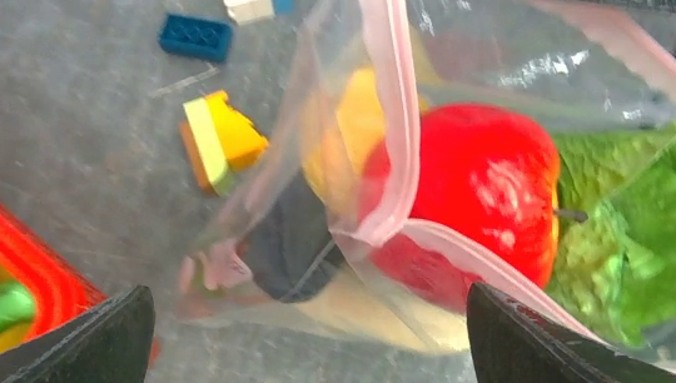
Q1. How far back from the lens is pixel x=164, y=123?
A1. Roughly 506 millimetres.

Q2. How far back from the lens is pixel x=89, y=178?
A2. Roughly 489 millimetres.

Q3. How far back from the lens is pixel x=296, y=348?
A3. Roughly 436 millimetres.

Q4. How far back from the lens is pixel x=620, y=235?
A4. Roughly 202 millimetres.

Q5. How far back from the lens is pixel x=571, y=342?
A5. Roughly 100 millimetres.

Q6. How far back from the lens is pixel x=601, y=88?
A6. Roughly 201 millimetres.

